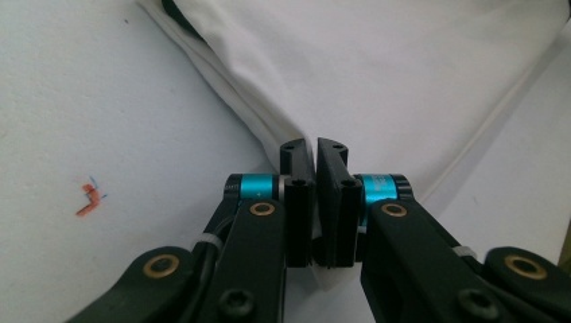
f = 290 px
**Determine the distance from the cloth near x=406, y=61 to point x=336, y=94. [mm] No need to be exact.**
Roughly 68 mm in a straight line.

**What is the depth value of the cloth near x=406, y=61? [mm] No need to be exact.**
187 mm or so.

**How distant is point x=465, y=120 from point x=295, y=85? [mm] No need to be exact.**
Just about 106 mm.

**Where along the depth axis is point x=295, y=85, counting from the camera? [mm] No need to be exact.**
It's 145 mm away.

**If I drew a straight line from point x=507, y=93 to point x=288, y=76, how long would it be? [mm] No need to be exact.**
Close to 162 mm.

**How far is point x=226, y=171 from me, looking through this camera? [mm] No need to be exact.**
About 115 mm.

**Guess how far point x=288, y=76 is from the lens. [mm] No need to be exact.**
145 mm from the camera.

